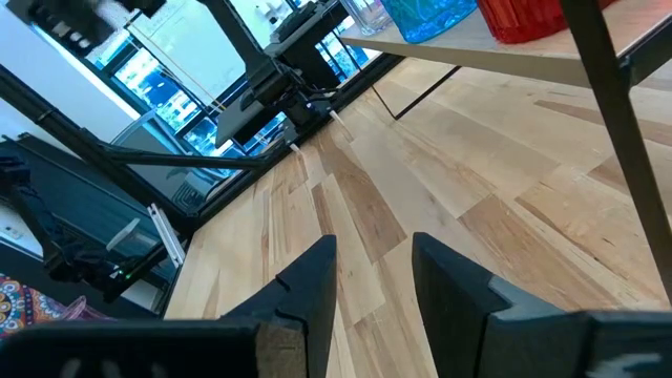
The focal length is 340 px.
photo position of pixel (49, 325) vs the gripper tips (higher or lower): lower
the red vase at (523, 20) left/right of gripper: right
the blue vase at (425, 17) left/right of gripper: right
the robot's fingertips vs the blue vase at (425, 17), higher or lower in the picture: lower
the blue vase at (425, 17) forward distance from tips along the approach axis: 13cm
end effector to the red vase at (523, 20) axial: 5cm
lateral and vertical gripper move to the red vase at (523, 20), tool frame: right: 6cm, then up: 7cm
